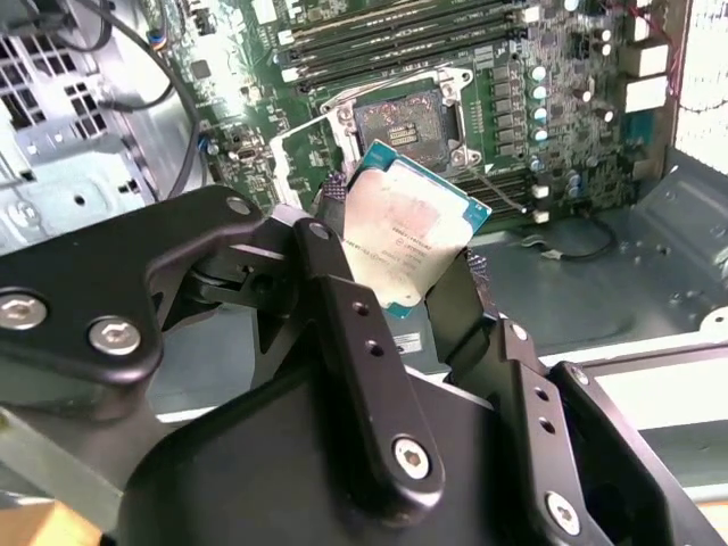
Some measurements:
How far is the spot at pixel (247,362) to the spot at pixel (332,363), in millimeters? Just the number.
232
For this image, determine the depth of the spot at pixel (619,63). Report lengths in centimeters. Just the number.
28.3
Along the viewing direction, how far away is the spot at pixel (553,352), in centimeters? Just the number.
22.9
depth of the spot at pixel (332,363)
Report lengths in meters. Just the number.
0.077
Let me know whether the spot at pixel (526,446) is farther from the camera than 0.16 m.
No.
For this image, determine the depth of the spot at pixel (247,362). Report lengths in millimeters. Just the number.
294
